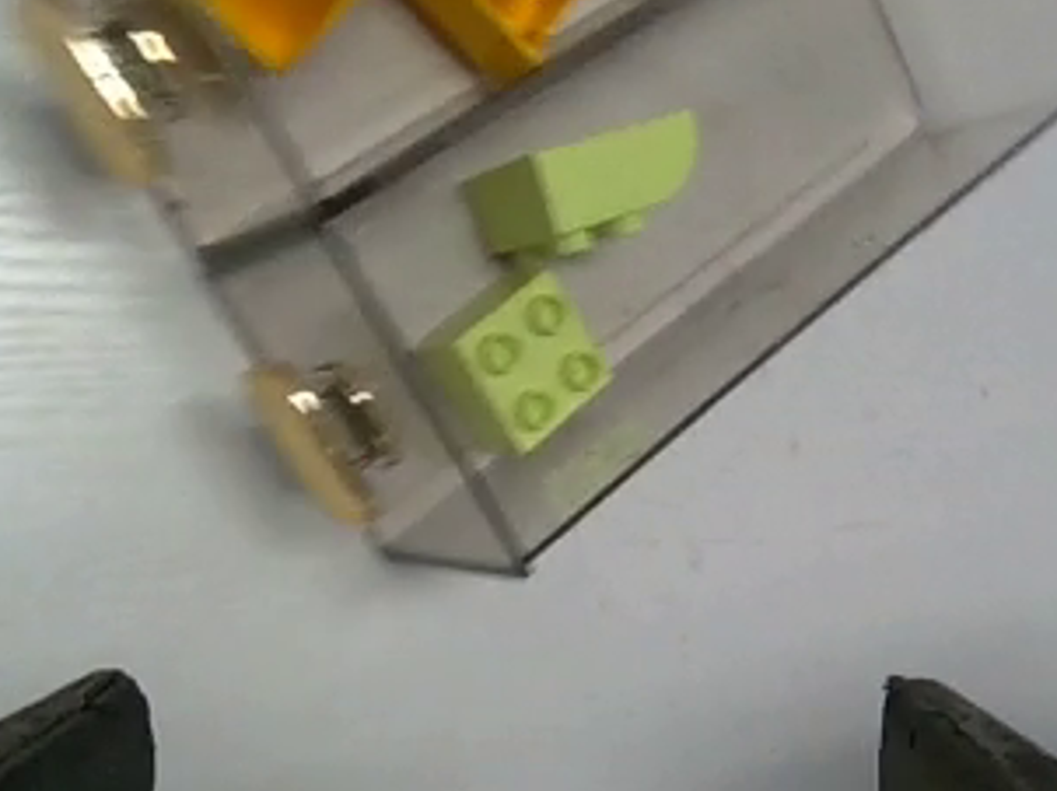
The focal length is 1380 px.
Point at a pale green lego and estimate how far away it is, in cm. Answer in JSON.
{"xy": [551, 204], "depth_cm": 30.8}
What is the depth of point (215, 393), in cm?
30.3
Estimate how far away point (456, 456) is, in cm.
26.2
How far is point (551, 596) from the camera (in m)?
0.351
